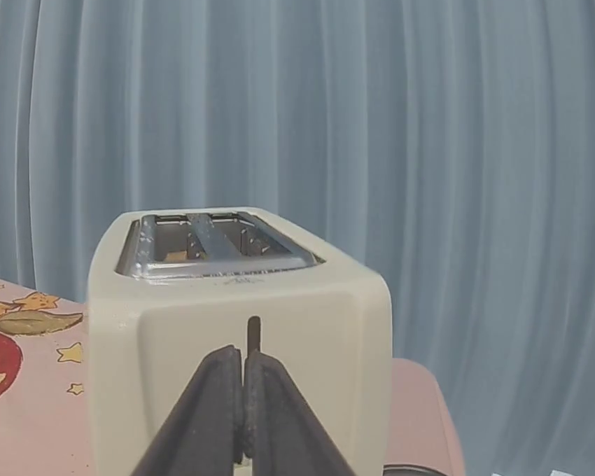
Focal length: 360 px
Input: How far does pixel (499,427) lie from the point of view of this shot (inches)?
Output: Roughly 35.9 in.
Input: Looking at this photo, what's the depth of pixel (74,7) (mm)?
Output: The depth is 854 mm.
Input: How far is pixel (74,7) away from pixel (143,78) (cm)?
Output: They're about 40.6 cm apart.
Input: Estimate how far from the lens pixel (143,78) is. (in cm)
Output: It's about 84.8 cm away.
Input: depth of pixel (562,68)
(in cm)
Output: Its depth is about 69.5 cm.
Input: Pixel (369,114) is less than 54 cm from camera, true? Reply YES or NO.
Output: NO.
